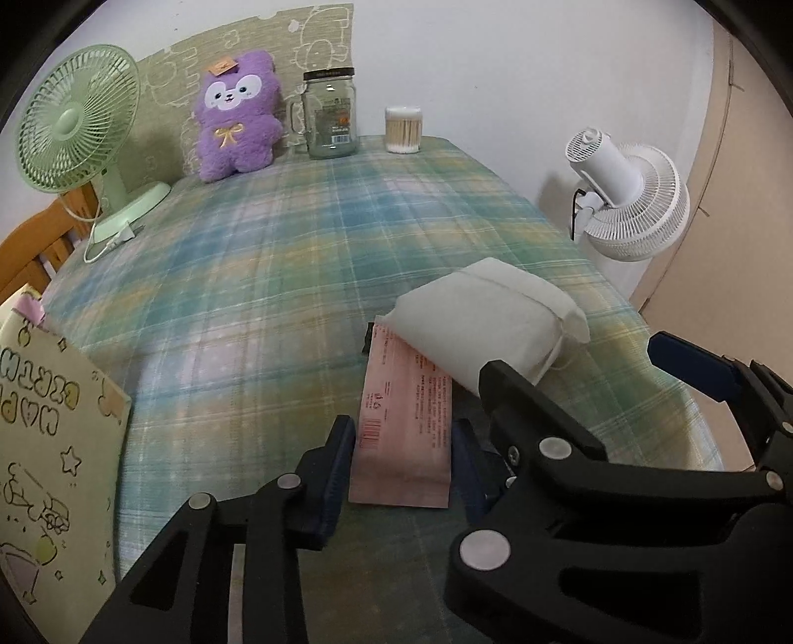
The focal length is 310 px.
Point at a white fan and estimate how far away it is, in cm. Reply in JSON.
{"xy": [643, 215], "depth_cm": 39.0}
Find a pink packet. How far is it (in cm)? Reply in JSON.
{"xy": [403, 448], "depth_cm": 11.5}
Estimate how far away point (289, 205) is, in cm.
26.6
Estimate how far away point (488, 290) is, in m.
0.144
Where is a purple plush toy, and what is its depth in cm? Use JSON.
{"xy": [241, 144], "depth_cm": 31.7}
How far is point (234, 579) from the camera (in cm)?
8.2
